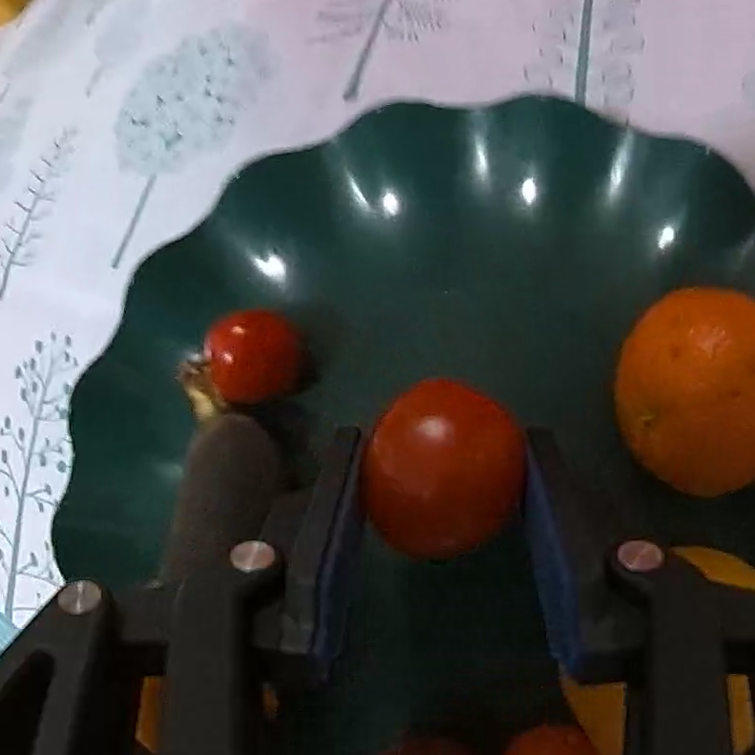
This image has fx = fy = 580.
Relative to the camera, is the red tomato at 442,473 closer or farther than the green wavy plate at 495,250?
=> Closer.
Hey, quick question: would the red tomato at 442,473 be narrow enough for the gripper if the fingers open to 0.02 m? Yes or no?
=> No.
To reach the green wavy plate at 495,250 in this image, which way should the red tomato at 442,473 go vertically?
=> Up.
